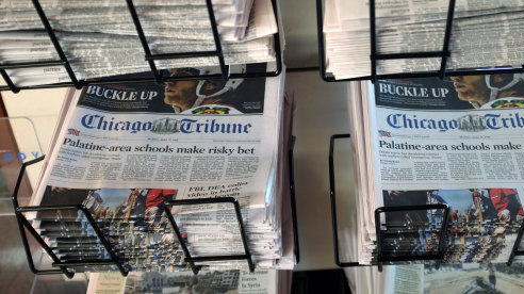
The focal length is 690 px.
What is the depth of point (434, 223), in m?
0.76
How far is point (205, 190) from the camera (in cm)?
77.0
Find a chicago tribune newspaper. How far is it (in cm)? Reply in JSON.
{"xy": [476, 164], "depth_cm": 80.1}
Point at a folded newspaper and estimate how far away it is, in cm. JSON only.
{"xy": [169, 166], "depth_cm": 80.2}
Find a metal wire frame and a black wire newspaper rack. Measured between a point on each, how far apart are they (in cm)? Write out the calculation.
Metal wire frame: pixel (522, 228), depth ≈ 74.3 cm
Black wire newspaper rack: pixel (172, 221), depth ≈ 74.2 cm
Difference in the image plane ≈ 37.7 cm
Depth difference = 74.3 - 74.2 = 0.1 cm
Total distance = sqrt(difference in the image plane^2 + depth difference^2) = sqrt(37.7^2 + 0.1^2) = 37.7 cm
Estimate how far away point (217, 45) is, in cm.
69.7
